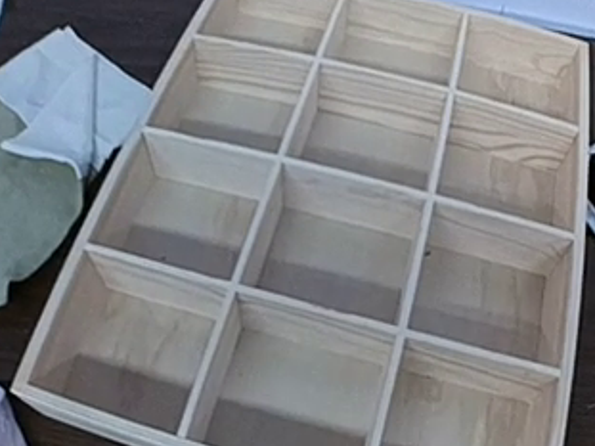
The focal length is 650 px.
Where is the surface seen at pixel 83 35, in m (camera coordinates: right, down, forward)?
(-0.171, -0.153, 0.492)

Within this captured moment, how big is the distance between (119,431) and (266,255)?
0.464 ft

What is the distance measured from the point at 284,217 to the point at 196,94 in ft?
0.37

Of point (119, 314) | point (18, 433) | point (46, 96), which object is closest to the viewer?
point (18, 433)

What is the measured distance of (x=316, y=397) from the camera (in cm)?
34.0

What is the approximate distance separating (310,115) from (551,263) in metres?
0.18

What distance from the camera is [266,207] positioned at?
14.11 inches

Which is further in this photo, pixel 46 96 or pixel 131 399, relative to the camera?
pixel 46 96

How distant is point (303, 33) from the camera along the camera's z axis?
473 mm

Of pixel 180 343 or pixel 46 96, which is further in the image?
pixel 46 96

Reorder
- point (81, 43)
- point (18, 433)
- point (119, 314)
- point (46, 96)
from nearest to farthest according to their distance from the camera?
point (18, 433), point (119, 314), point (46, 96), point (81, 43)

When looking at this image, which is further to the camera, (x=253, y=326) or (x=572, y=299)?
(x=253, y=326)

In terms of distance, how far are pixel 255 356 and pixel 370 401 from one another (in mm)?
67

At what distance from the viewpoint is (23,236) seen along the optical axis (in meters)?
0.39

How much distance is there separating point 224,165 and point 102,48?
0.592ft

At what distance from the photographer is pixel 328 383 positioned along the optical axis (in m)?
0.34

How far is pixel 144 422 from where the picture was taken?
1.089 ft

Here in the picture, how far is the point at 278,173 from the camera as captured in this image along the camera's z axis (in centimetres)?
36.5

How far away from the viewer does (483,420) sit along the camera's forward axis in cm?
33.7

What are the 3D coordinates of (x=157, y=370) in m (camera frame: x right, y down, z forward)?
(-0.078, 0.081, 0.349)

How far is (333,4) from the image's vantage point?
46.1cm

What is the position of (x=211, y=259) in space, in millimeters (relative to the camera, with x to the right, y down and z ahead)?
(-51, 21, 384)

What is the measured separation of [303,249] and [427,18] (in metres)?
0.20
